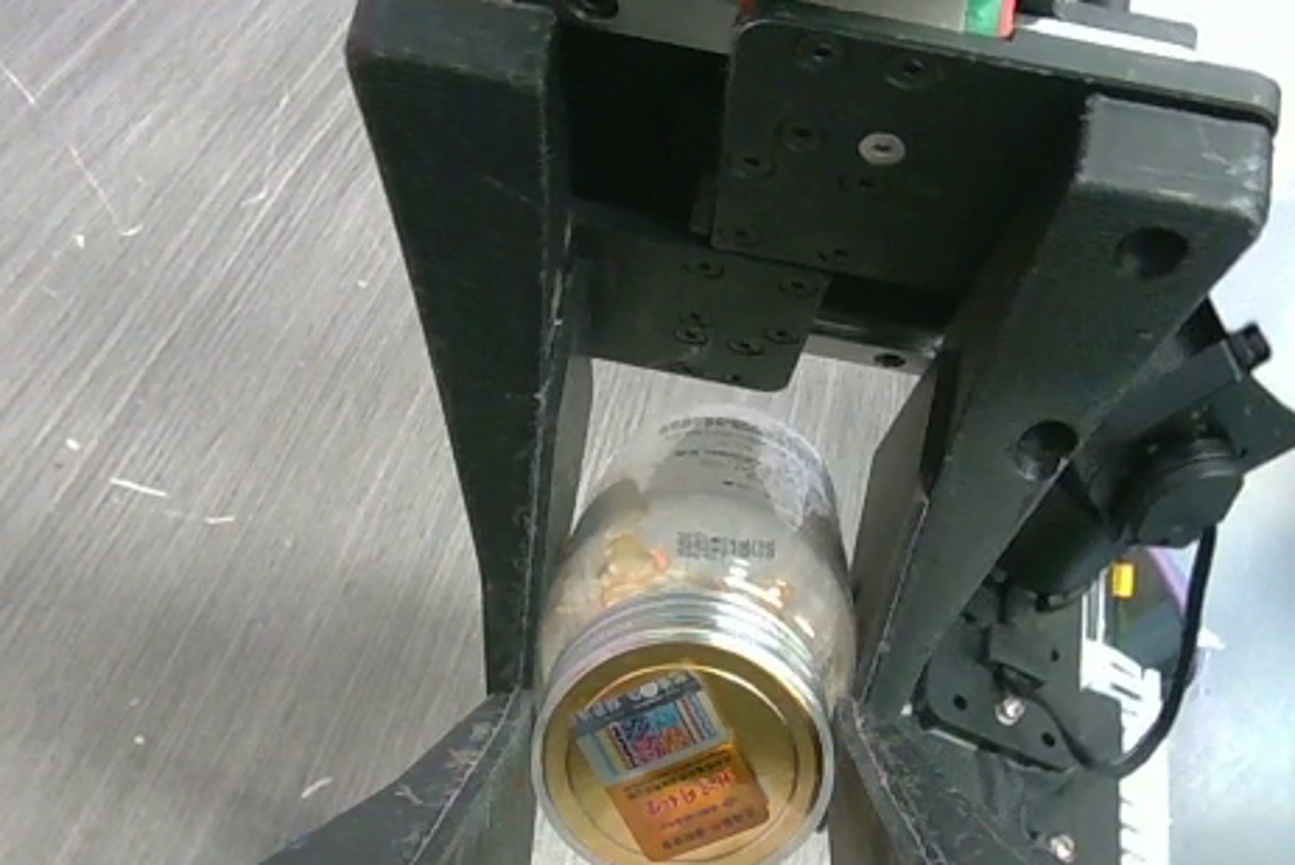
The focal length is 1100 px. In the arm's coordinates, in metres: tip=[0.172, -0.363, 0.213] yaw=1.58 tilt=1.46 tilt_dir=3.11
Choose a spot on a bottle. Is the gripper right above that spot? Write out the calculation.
Bottle: at (697, 628)
Going straight down, the gripper lands at: (672, 722)
Gap right in the image ~ -0.003 m
Gap up in the image ~ 0.004 m
Image right, in the arm's axes = (cos(yaw), sin(yaw)) = (cos(1.58), sin(1.58)) = (-0.009, 1.000)
Image up, in the arm's axes = (-sin(yaw), cos(yaw)) = (-1.000, -0.009)
Move = gap right * image right + gap up * image up = -0.003 * (-0.009, 1.000) + 0.004 * (-1.000, -0.009) = (-0.004, -0.003) m
New position = tip + move = (0.172, -0.363) + (-0.004, -0.003) = (0.168, -0.366) m
Length of the move = sqrt((-0.004)**2 + (-0.003)**2) = 0.005 m
Lined up (within 0.02 m)? 0.005 < 0.02, so yes
